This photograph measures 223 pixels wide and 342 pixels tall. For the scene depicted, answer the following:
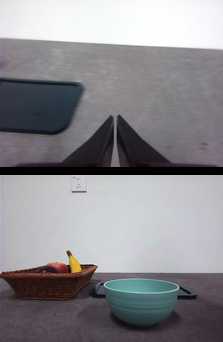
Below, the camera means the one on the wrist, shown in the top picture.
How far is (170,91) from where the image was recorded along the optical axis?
386 millimetres

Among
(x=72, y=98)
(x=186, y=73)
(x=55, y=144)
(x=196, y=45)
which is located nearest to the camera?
(x=55, y=144)

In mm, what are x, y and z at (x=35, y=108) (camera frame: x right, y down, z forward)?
(-157, 52, 315)

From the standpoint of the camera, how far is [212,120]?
0.308 meters

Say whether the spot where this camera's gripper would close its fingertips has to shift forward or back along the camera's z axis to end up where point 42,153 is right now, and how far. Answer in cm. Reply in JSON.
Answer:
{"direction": "forward", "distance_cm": 11.1}

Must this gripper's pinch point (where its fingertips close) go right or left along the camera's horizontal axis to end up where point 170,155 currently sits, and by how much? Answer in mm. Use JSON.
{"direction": "right", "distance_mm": 84}

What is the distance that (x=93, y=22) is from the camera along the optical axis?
658mm

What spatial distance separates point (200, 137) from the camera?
0.883 ft

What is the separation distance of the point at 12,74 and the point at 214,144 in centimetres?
49.7

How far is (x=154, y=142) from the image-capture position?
25.7 centimetres

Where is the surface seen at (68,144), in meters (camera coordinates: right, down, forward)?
(-0.072, 0.098, 0.248)

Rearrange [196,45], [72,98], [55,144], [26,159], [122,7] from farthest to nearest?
[196,45] > [122,7] > [72,98] > [55,144] > [26,159]

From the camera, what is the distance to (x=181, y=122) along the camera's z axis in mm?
298

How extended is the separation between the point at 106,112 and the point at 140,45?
1.496 ft

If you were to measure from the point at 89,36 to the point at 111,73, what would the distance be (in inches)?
11.98

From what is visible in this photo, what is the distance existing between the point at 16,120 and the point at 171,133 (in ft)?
0.910

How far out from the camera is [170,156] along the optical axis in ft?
0.778

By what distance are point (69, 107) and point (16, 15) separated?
0.573 m

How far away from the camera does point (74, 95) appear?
1.162 ft

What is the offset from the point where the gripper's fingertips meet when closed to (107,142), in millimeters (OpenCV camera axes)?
(-5, 3, -37)

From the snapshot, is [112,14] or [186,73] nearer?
[186,73]

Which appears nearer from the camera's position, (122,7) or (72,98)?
(72,98)

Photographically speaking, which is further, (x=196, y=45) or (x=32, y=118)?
(x=196, y=45)

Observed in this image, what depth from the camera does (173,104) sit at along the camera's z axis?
1.128ft

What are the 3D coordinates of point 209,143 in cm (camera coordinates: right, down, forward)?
(15.6, 9.9, 26.0)

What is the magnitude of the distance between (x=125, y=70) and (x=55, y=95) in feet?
0.716

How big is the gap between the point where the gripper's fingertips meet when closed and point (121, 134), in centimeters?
3.2
